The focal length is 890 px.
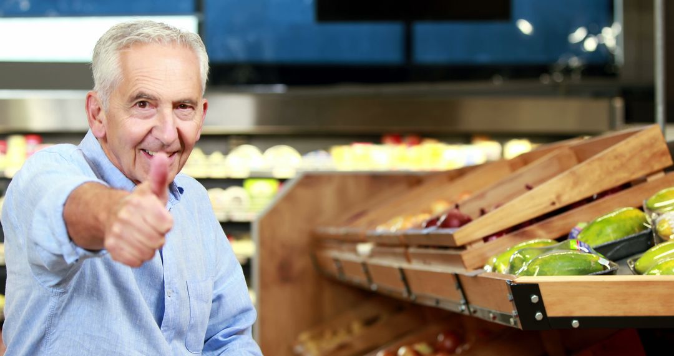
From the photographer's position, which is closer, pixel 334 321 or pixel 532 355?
pixel 532 355

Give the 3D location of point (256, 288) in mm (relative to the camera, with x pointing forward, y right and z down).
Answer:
(4508, -409, 557)

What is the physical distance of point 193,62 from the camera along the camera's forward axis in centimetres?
149

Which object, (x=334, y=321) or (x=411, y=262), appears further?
(x=334, y=321)

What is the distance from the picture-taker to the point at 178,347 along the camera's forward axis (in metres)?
1.58

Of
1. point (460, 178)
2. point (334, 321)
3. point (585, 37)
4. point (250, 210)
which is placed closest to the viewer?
point (460, 178)

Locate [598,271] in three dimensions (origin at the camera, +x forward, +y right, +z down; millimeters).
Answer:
(1762, 517, 184)

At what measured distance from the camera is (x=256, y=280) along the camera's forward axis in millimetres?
4531

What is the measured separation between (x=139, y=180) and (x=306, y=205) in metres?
3.08

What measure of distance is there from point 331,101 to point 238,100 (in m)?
0.68

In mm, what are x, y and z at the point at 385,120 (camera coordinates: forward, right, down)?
(6590, 357, -427)

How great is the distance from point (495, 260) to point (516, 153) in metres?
4.37

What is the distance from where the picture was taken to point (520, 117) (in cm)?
662

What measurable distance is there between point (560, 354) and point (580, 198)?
445 millimetres

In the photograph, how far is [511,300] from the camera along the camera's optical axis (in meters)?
1.75

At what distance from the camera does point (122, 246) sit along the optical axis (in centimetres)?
101

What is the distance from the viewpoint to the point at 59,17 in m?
7.04

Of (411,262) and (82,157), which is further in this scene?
(411,262)

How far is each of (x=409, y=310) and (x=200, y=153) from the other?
8.94 feet

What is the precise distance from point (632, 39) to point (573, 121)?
3.98ft

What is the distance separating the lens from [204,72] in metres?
1.56

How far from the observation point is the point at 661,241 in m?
1.96

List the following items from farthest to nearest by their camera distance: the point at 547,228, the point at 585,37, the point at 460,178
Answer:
the point at 585,37, the point at 460,178, the point at 547,228
